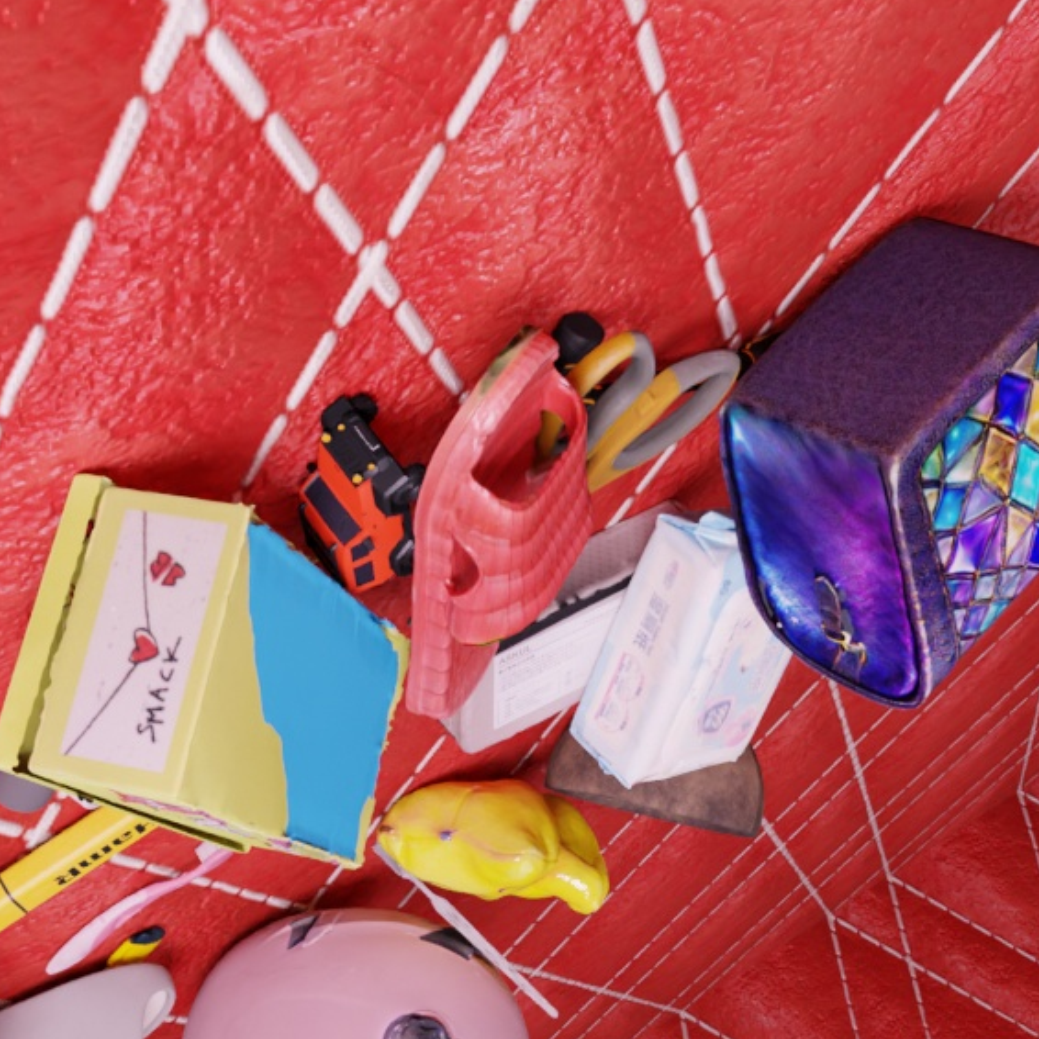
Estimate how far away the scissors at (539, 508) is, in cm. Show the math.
Edges: (649, 340), (418, 611)
Real size parallel to the image plane ≈ 17.6 cm
Apparent size = sqrt((649 - 418)^2 + (611 - 340)^2) = 356 px
Focal length ≈ 1680 px
Depth = focal length * real size / apparent size = 1680 * 17.6 / 356 = 83.1 cm
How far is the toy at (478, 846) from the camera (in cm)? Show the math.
Edges: (375, 833), (607, 868)
Real size parallel to the image plane ≈ 16.7 cm
Apparent size = sqrt((607 - 375)^2 + (868 - 833)^2) = 235 px
Depth = focal length * real size / apparent size = 1680 * 16.7 / 235 = 119.4 cm
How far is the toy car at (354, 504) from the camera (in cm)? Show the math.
Edges: (373, 398), (349, 591)
Real size parallel to the image plane ≈ 8.5 cm
Apparent size = sqrt((373 - 349)^2 + (591 - 398)^2) = 194 px
Depth = focal length * real size / apparent size = 1680 * 8.5 / 194 = 73.6 cm
